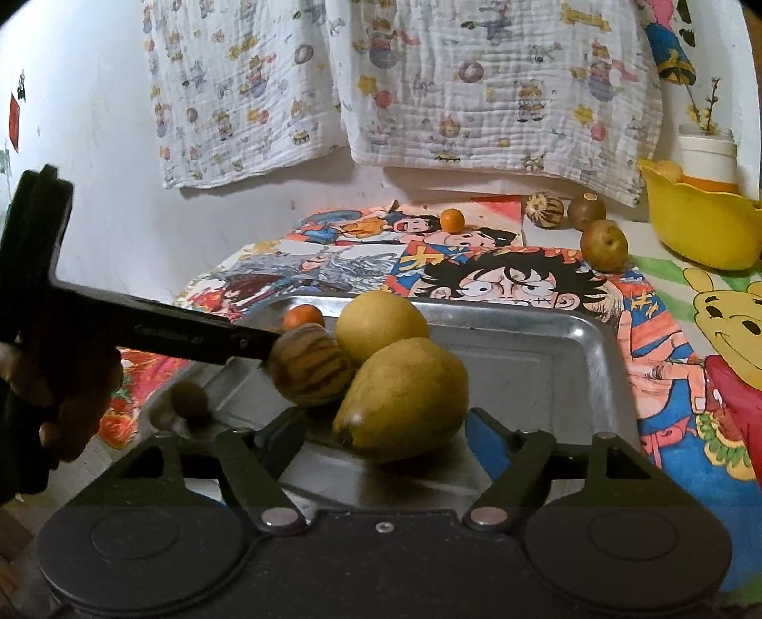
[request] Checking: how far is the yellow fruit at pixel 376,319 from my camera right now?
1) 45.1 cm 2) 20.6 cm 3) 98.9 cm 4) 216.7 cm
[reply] 2)
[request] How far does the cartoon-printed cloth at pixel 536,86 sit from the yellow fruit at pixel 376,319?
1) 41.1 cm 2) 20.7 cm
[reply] 1)
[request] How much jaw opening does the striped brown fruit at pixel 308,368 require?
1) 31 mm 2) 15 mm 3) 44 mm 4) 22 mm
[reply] 3)
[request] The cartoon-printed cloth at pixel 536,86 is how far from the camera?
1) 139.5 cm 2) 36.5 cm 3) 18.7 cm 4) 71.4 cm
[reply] 2)
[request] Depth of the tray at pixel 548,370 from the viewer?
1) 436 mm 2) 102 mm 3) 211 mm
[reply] 3)
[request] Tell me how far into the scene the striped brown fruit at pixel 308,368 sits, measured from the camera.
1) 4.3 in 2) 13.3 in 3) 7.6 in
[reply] 3)
